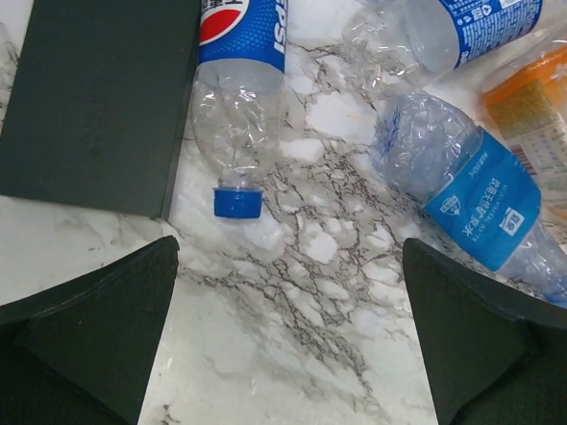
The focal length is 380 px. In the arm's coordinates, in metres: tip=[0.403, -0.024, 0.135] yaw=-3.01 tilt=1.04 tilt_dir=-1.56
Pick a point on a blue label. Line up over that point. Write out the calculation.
Blue label: pixel (488, 209)
Spot straight below the gripper: (265, 251)
Error right in the image ≈ 0.141 m
Error up in the image ≈ 0.026 m
Image right, in the arm's axes = (cos(yaw), sin(yaw)) = (cos(-3.01), sin(-3.01)) = (-0.991, -0.131)
Image up, in the arm's axes = (-sin(yaw), cos(yaw)) = (0.131, -0.991)
Move = error right × image right + error up × image up = 0.141 × (-0.991, -0.131) + 0.026 × (0.131, -0.991) = (-0.136, -0.044) m
Goal = tip + move = (0.403, -0.024) + (-0.136, -0.044) = (0.267, -0.068) m
Length of the move = √((-0.136)² + (-0.044)²) = 0.143 m
Lined up before the move (within 0.02 m)? 0.143 ≥ 0.02, so no
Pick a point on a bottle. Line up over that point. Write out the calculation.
Bottle: pixel (236, 100)
Spot straight below the gripper: (265, 251)
Error right in the image ≈ -0.022 m
Error up in the image ≈ 0.087 m
Image right, in the arm's axes = (cos(yaw), sin(yaw)) = (cos(-3.01), sin(-3.01)) = (-0.991, -0.131)
Image up, in the arm's axes = (-sin(yaw), cos(yaw)) = (0.131, -0.991)
Move = error right × image right + error up × image up = -0.022 × (-0.991, -0.131) + 0.087 × (0.131, -0.991) = (0.033, -0.083) m
Goal = tip + move = (0.403, -0.024) + (0.033, -0.083) = (0.436, -0.107) m
Length of the move = √(0.033² + (-0.083)²) = 0.089 m
Lined up before the move (within 0.02 m)? 0.089 ≥ 0.02, so no
